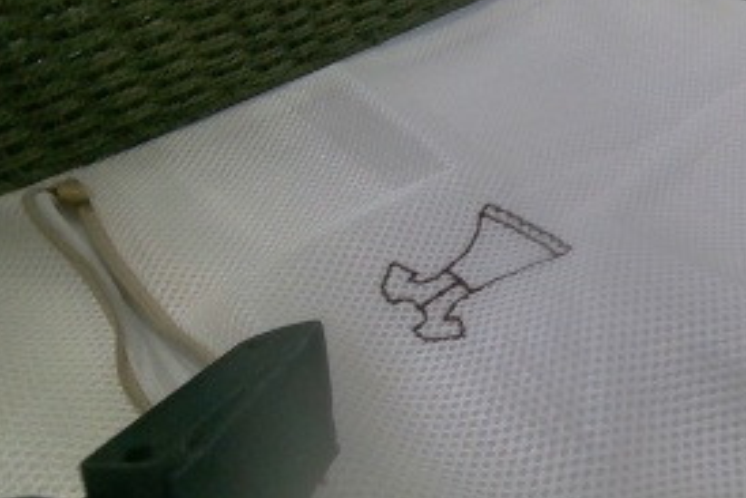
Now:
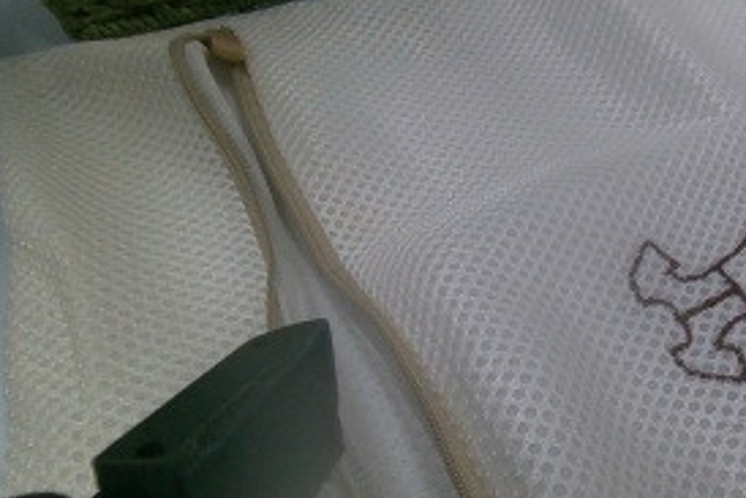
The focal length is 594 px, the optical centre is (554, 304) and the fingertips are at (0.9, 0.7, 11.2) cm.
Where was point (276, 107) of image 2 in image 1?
[115, 227]
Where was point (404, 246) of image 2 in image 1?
[219, 301]
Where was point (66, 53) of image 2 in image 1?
out of view
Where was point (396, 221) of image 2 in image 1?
[214, 287]
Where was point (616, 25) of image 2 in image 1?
[373, 122]
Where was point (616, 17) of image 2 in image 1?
[373, 116]
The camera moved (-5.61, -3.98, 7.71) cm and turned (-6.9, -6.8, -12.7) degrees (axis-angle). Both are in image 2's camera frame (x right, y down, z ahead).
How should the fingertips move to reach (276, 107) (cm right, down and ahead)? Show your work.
In image 1: (115, 227)
Lens distortion: small, but the shift is too small to rely on once the turn is undone
Estimated depth ≈ 20.3 cm
Right of the camera = (x - centre x) * depth / focal length = (276 - 554) * 20.3 / 594 = -9.5 cm
Down from the camera = (y - centre y) * depth / focal length = (107 - 304) * 20.3 / 594 = -6.7 cm
From the fingertips = (right, down, depth) - fingertips = (-9.5, -6.7, 20.3) - (0.9, 0.7, 11.2) = (-10.4, -7.4, 9.1) cm
Between the fingers? no
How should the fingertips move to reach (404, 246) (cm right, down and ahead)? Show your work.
In image 1: (219, 301)
Lens distortion: small
Without the rotation = (219, 301) rotated by (6.9, 6.8, 12.7) degrees = (318, 168)
Shift in x = 318 - 404 = -86 px
Pixels from centre = 318 - 554 = -236 px
Depth = (focal length * move right - pixels from centre * move ahead) / shift = (594 * (-5.61) - (-236) * 7.71) / (-86) = (-3332.34 - (-1819.56)) / (-86) = -1512.78 / (-86) = 17.6 cm
Right of the camera = (x - centre x) * depth / focal length = (404 - 554) * 17.6 / 594 = -4.4 cm
Down from the camera = (y - centre y) * depth / focal length = (246 - 304) * 17.6 / 594 = -1.7 cm
From the fingertips = (right, down, depth) - fingertips = (-4.4, -1.7, 17.6) - (0.9, 0.7, 11.2) = (-5.3, -2.4, 6.4) cm
Between the fingers? no
